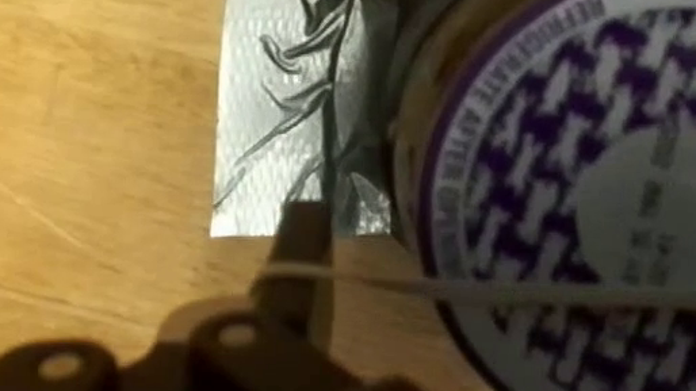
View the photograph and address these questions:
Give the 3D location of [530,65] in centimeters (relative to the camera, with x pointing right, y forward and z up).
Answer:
(2.3, 12.3, 1.6)

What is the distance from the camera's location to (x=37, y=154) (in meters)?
0.27

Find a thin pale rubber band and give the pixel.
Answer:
(623, 299)

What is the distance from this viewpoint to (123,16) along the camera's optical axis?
26.2 centimetres

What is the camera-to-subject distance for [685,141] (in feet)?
0.41

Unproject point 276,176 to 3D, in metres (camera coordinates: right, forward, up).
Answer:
(-0.019, 0.268, 0.005)

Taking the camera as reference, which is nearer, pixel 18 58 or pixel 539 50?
pixel 539 50

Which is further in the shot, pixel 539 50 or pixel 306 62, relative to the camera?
pixel 306 62

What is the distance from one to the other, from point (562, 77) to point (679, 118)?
1.6 cm

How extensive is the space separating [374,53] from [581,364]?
0.459 feet

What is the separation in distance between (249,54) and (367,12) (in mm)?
33

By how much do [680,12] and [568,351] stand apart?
0.152 feet

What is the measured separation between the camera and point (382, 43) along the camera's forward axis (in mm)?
255

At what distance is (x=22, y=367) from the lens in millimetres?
109

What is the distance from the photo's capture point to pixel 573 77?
0.12 metres

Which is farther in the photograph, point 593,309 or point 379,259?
point 379,259

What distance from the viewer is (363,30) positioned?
25.6 centimetres

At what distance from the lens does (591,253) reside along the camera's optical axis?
129 millimetres
